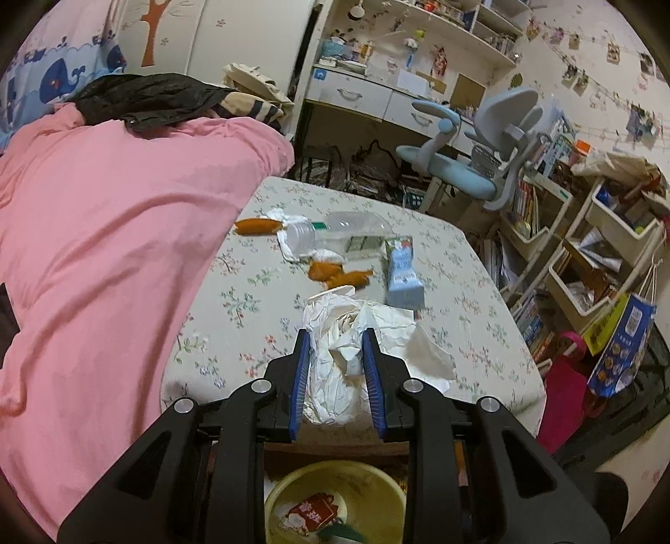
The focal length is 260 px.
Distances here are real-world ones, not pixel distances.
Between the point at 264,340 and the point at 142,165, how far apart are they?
1.198ft

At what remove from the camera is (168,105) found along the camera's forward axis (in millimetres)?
548

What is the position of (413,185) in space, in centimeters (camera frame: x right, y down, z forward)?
(55.3, -60.0, 164.8)

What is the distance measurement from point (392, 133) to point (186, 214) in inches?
68.02

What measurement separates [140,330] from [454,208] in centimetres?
127.2

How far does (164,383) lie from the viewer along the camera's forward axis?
0.18 meters

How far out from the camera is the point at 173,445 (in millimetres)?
47

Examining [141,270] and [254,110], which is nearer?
[141,270]

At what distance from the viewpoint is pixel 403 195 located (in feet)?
5.39

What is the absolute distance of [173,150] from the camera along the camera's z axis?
16.29 inches

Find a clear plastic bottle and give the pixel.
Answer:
(335,234)

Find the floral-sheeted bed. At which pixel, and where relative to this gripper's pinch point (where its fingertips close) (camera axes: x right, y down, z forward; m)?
(235, 310), offset (-0.104, 0.005, 0.130)

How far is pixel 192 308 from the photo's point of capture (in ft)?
0.79

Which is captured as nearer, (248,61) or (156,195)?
(156,195)

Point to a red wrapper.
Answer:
(310, 515)

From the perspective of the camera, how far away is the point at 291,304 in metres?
0.29

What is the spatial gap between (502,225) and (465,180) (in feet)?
1.38

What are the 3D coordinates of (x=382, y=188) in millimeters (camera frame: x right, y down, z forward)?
(332, -563, 1652)

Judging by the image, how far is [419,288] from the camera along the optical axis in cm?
30.1

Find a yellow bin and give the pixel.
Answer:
(335, 498)

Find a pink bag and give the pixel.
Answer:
(561,398)

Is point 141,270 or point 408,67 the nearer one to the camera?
point 141,270

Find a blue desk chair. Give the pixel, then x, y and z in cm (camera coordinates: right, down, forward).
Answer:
[462,175], at (43.1, -32.2, 73.8)
